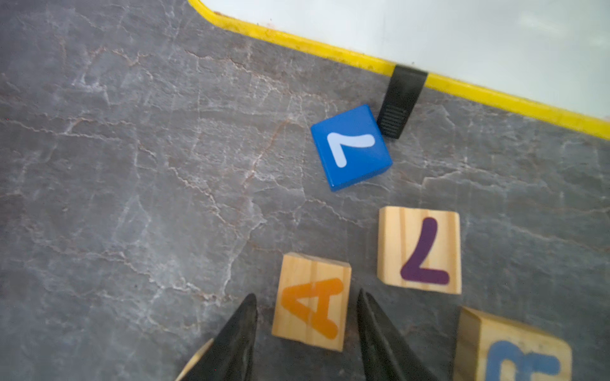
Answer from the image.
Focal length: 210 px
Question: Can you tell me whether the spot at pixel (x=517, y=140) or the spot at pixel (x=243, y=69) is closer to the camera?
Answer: The spot at pixel (x=517, y=140)

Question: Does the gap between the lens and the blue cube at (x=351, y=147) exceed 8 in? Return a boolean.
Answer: False

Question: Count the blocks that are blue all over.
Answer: Just one

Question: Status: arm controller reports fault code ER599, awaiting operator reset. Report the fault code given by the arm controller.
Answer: The arm controller's fault code is ER599.

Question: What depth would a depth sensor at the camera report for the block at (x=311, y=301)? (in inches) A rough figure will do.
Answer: About 3 in

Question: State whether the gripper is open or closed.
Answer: The gripper is open.

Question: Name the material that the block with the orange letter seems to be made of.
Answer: Light-coloured wood

